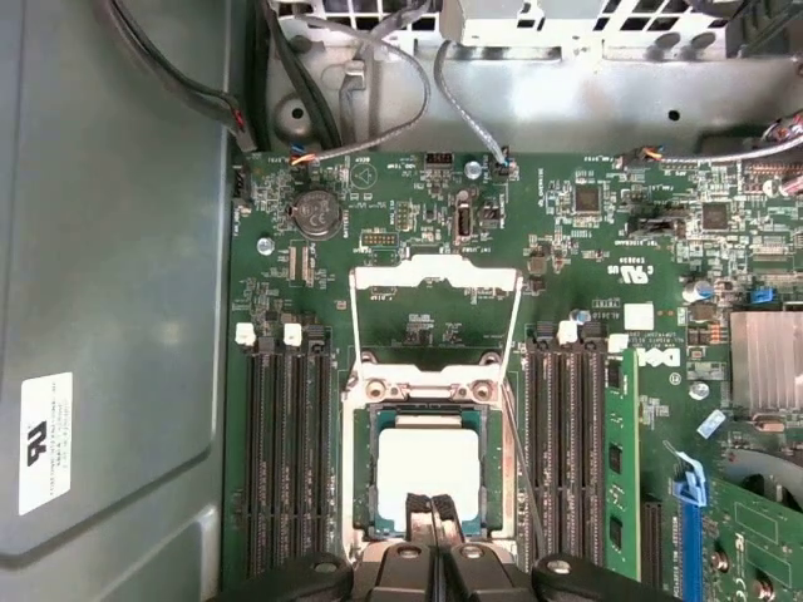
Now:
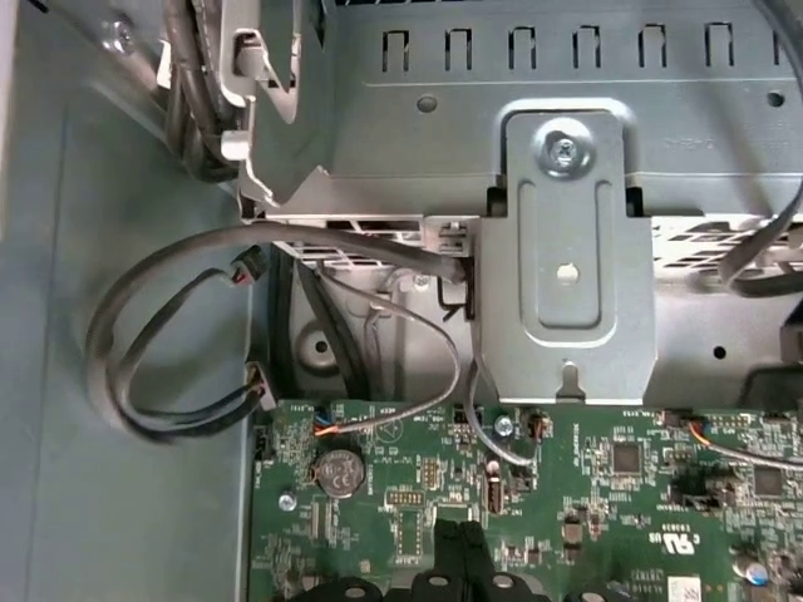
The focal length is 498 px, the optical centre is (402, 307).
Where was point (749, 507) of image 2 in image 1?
[697, 240]
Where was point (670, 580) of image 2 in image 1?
[626, 307]
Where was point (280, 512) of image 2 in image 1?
[258, 256]
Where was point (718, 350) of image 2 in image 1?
[672, 113]
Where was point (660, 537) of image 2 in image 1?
[618, 269]
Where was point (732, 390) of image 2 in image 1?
[684, 149]
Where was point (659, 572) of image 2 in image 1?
[616, 300]
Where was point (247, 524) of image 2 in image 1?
[227, 268]
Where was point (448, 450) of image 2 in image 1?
[420, 195]
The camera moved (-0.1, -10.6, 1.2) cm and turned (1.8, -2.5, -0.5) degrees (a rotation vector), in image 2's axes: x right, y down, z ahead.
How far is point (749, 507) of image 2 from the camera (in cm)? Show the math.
Match in image 1: (697, 240)
Lens distortion: small
Without the rotation = (697, 240) rotated by (-1.8, 2.5, 0.5) degrees = (727, 257)
Shift in y = 257 - 507 = -250 px
Pixels from centre = 257 - 307 = -50 px
Depth = (focal length × move down - pixels from centre × move ahead) / shift = (498 × (-10.6) - (-50) × 1.2) / (-250) = (-5278.8 - (-60)) / (-250) = -5218.8 / (-250) = 20.9 cm
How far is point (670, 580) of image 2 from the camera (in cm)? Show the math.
Match in image 1: (626, 307)
Lens distortion: small
Without the rotation = (626, 307) rotated by (-1.8, 2.5, 0.5) degrees = (653, 325)
Shift in y = 325 - 580 = -255 px
Pixels from centre = 325 - 307 = 18 px
Depth = (focal length × move down - pixels from centre × move ahead) / shift = (498 × (-10.6) - 18 × 1.2) / (-255) = (-5278.8 - 21.6) / (-255) = -5300.4 / (-255) = 20.8 cm
